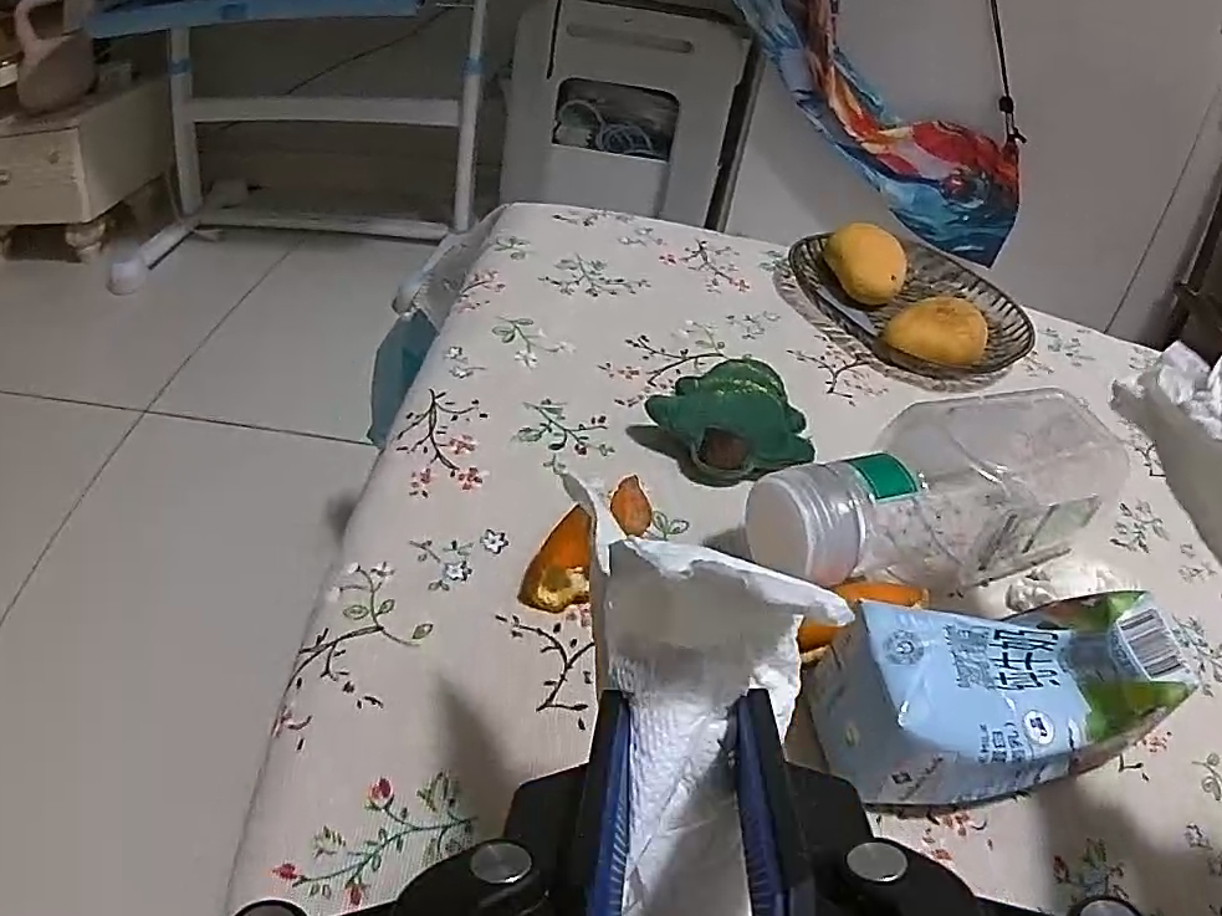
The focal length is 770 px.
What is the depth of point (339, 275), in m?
1.172
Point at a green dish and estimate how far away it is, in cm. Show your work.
Pixel: (730, 424)
Edge pixels: (677, 446), (788, 401)
Apparent span = √((788 − 677)² + (446 − 401)²) = 120 px
True span ≈ 4.7 cm
Distance = focal length × true span ÷ apparent span = 770 × 4.7 ÷ 120 = 30.2 cm
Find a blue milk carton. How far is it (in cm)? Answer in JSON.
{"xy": [1003, 697], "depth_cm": 19.3}
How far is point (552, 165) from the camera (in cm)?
115.8
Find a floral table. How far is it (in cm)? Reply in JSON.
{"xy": [481, 710], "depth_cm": 20.3}
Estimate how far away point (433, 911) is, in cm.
6.5
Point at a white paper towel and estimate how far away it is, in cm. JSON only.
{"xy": [693, 635], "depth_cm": 12.6}
